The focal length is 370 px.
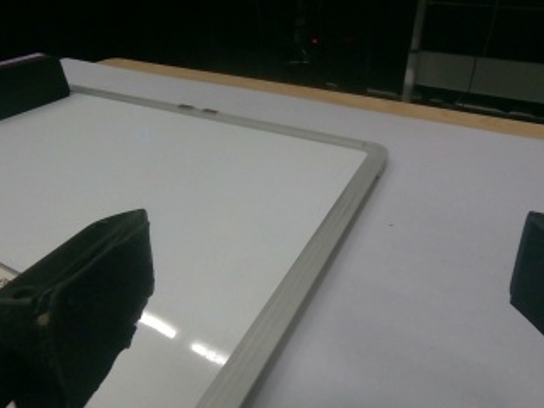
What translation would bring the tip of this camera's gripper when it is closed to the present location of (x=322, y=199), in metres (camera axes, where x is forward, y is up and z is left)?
(0.163, 0.010, -0.022)

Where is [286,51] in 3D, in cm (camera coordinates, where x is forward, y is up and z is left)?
(197.7, 81.7, -7.9)

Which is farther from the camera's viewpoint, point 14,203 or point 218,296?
point 14,203

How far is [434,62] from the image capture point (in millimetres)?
1633

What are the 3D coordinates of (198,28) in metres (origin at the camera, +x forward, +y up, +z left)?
(1.899, 0.897, 0.374)

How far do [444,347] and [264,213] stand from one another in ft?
0.462

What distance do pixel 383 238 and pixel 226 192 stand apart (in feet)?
0.398

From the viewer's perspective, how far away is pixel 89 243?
0.233ft

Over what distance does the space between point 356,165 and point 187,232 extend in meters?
0.150

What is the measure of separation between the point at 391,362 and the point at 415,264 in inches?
2.81

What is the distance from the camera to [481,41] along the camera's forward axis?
1534 mm

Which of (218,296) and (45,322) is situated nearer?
(45,322)

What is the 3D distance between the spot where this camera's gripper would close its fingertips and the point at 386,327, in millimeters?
107

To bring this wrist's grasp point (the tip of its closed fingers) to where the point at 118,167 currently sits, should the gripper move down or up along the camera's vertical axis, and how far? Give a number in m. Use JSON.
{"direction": "up", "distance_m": 0.038}

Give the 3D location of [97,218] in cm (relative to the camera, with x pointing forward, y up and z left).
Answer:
(26.8, -1.0, 12.3)

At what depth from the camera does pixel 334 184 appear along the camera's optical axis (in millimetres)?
289

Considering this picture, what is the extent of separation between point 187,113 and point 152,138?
61 millimetres

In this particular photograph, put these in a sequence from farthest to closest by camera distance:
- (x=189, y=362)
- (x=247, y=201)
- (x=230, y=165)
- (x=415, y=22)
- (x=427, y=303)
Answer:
(x=415, y=22) → (x=230, y=165) → (x=247, y=201) → (x=427, y=303) → (x=189, y=362)

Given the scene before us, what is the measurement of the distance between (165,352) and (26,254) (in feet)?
0.415

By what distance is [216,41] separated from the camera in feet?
6.330

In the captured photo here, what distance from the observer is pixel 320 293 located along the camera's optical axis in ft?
0.691

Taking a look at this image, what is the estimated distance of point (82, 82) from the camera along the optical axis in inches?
21.71

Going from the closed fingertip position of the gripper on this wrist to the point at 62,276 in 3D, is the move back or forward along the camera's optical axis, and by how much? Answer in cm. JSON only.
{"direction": "back", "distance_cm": 5.0}

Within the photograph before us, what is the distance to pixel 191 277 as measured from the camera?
219mm

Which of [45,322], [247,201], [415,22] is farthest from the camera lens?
[415,22]

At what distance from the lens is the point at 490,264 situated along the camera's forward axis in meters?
0.221

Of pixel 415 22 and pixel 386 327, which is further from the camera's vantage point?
pixel 415 22
